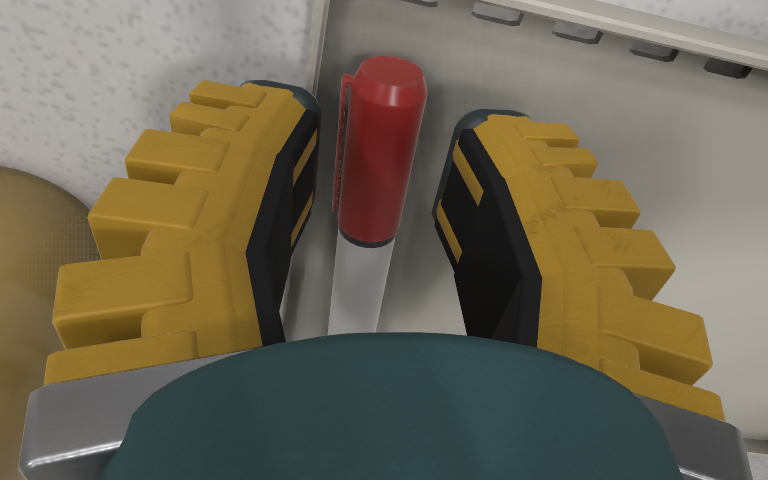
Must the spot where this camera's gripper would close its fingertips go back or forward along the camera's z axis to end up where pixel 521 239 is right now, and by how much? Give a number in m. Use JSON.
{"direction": "back", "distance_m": 0.029}

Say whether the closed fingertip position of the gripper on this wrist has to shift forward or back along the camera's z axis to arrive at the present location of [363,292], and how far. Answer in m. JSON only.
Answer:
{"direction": "forward", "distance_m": 0.046}

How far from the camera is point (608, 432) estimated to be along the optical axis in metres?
0.046

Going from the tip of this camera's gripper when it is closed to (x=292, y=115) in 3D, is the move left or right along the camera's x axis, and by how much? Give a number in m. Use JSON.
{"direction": "left", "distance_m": 0.017}

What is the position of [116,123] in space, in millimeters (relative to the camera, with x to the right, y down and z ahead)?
(-74, -32, 148)

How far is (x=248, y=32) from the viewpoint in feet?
0.424

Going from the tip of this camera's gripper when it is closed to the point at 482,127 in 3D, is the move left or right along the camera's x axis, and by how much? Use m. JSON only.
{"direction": "right", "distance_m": 0.021}

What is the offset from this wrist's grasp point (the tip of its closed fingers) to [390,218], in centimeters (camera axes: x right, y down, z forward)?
(0.2, 0.7, 2.6)

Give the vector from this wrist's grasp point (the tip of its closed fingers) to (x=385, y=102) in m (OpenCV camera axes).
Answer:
(0.001, -0.018, 0.000)

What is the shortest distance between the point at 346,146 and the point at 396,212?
0.076 ft

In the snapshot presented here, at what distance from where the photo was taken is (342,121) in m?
0.127

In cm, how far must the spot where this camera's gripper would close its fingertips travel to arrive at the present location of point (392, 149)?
1.3

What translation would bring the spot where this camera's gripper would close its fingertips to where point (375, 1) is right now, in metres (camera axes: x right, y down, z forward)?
(-0.001, -0.042, 0.003)

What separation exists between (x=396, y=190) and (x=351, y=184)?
12 millimetres

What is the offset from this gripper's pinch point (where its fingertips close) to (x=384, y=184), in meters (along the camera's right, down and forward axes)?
(0.001, -0.002, 0.016)

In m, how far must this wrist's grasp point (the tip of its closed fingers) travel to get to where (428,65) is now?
0.035

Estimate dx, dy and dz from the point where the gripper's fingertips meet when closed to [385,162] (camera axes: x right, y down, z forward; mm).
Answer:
(1, -6, 11)

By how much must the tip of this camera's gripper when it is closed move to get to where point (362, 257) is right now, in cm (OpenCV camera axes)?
(-0.6, 1.7, 3.5)

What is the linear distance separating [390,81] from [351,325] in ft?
0.284

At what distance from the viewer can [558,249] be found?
8.5 centimetres
